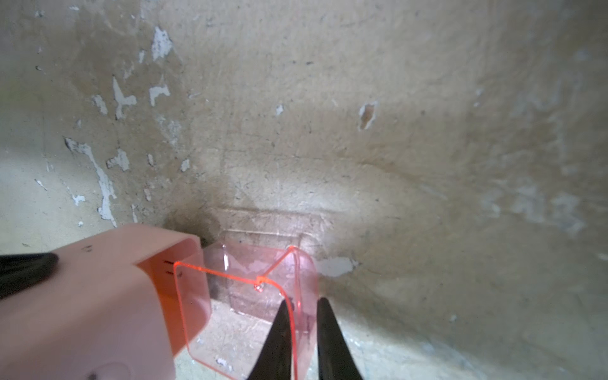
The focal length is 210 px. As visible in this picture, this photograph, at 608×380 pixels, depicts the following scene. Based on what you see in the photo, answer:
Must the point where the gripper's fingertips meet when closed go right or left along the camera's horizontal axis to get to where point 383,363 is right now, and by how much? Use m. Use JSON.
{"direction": "right", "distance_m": 0.039}

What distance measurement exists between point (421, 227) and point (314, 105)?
0.063 meters

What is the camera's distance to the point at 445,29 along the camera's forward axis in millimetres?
71

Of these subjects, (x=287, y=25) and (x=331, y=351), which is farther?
(x=287, y=25)

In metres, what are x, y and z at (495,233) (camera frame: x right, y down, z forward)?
(0.070, 0.015, 0.077)

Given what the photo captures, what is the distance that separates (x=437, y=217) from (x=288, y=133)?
0.226ft

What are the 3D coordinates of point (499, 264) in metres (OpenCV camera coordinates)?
(0.073, 0.026, 0.079)

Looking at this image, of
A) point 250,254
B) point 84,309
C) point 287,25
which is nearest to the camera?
point 84,309

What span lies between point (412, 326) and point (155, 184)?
0.158m

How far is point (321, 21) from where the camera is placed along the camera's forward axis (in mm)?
83

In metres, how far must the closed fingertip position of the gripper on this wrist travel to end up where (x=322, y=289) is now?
0.015

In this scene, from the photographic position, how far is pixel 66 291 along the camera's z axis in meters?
0.072

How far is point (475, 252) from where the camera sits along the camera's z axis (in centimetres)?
8.0

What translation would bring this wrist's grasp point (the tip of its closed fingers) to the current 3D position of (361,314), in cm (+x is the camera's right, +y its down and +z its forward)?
(2.7, 0.5, 0.7)

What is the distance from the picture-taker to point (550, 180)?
0.069 metres

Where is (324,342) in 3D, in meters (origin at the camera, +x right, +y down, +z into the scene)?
(0.007, 0.048, 0.071)

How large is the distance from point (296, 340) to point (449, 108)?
10.8 centimetres

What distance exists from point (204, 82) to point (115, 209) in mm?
116

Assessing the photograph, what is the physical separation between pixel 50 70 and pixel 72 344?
0.180 meters

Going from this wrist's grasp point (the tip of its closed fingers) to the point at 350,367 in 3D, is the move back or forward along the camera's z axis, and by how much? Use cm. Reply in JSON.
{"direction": "back", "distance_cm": 3.4}

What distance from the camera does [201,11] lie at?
100 mm

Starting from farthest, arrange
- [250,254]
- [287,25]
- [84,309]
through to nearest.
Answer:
[250,254]
[287,25]
[84,309]

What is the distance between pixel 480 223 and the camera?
0.257ft

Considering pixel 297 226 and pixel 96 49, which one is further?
pixel 96 49

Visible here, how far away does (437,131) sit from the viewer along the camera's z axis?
0.077 meters

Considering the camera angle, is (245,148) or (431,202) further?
(245,148)

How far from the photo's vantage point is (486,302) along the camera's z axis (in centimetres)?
8.2
